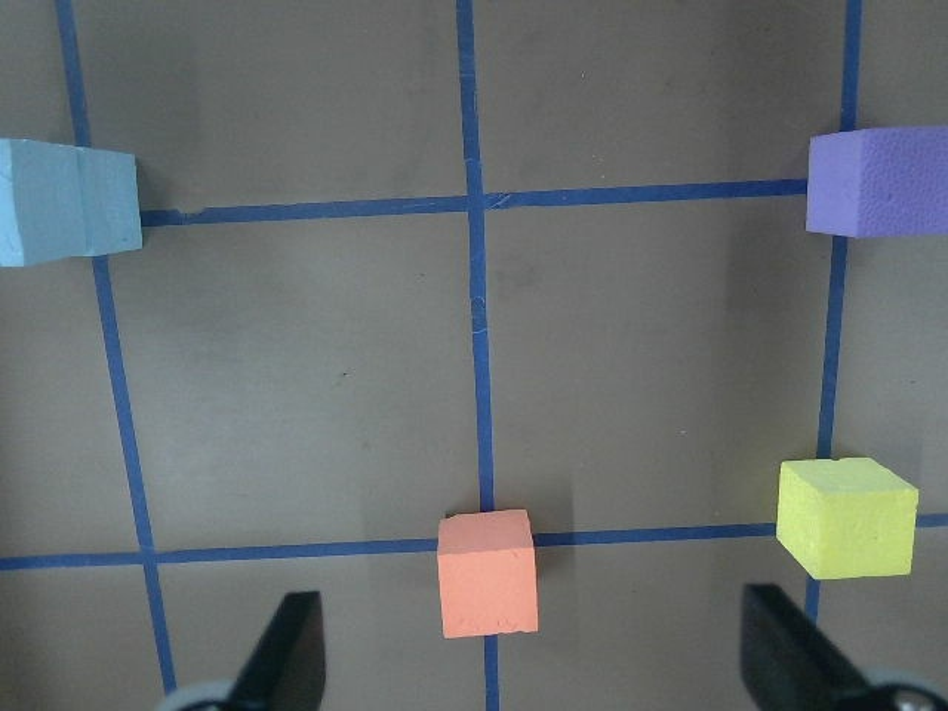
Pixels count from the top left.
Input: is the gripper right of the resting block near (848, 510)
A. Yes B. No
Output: B
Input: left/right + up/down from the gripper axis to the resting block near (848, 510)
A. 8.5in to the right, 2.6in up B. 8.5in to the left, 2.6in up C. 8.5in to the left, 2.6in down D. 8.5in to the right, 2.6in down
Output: D
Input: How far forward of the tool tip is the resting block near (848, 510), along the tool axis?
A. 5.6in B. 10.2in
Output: B
